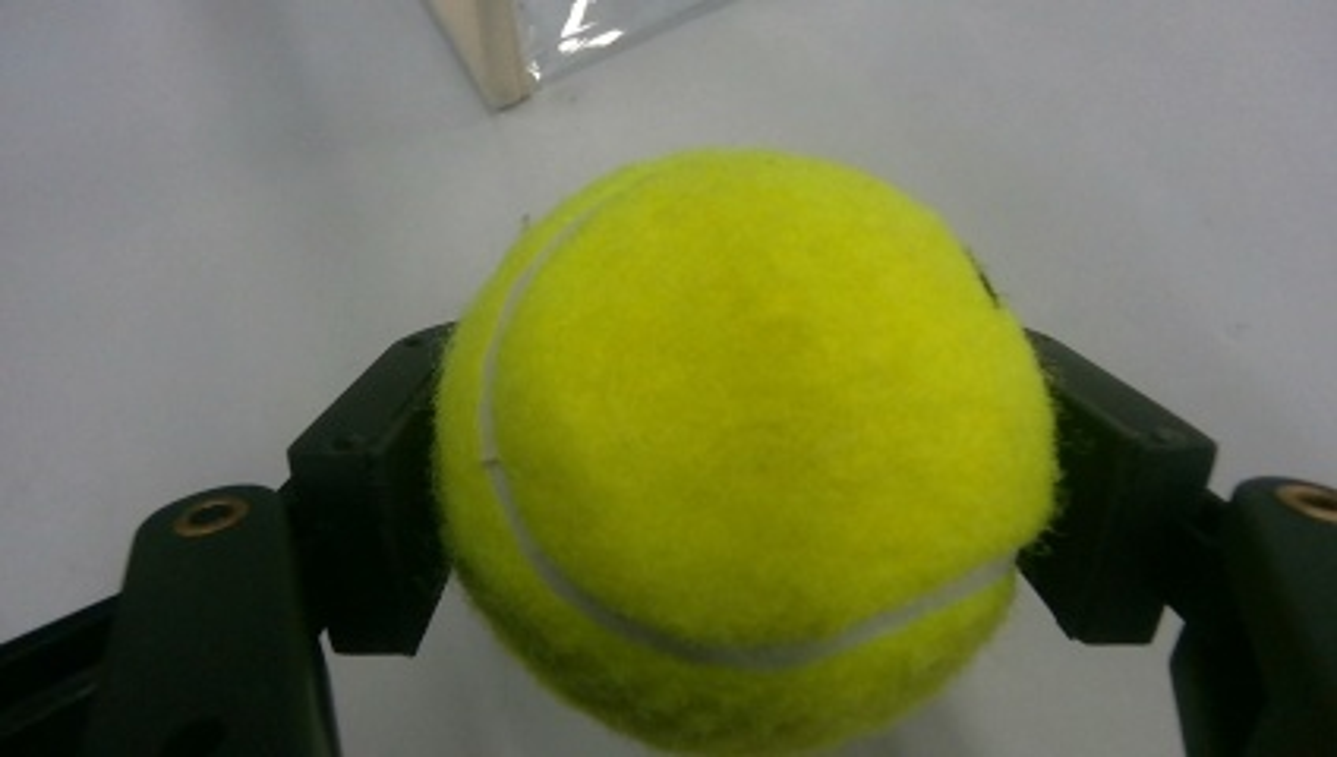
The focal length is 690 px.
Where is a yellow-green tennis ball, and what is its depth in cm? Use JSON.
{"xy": [745, 421], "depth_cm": 6.6}
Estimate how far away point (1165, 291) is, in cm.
14.1
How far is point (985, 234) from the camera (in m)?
0.148
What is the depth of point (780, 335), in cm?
6.6
